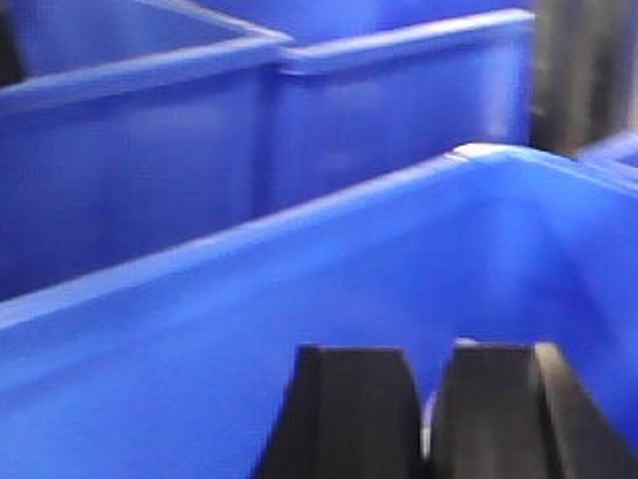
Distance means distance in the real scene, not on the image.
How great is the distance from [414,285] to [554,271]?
90 mm

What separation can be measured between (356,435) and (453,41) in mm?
773

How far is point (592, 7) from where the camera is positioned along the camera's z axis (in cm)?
81.5

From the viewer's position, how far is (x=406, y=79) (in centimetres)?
82.0

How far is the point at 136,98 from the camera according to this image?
2.152ft

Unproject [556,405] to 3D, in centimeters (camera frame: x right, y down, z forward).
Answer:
(2.3, 1.6, 9.9)

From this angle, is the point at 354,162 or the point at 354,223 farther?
the point at 354,162

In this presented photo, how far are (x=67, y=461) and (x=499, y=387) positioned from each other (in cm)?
35.9

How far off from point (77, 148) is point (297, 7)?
1.585 feet

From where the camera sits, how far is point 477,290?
0.604 m

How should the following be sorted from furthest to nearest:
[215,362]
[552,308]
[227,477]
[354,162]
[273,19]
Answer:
[273,19], [354,162], [552,308], [227,477], [215,362]

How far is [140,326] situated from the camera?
1.426ft

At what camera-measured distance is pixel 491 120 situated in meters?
0.922

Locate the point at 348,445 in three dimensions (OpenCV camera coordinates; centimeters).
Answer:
(0.3, 1.9, 9.6)

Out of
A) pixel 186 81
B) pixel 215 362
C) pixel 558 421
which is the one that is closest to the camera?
pixel 558 421

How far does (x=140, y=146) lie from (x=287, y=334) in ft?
0.746

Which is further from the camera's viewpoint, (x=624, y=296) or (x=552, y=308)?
(x=552, y=308)

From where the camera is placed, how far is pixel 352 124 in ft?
2.612

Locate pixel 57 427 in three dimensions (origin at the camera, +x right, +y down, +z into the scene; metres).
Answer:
(-0.103, 0.074, 0.425)

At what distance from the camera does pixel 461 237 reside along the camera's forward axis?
1.890 ft

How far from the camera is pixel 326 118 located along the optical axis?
2.541ft

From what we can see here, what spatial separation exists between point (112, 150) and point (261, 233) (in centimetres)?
22.6

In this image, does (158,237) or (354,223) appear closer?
(354,223)
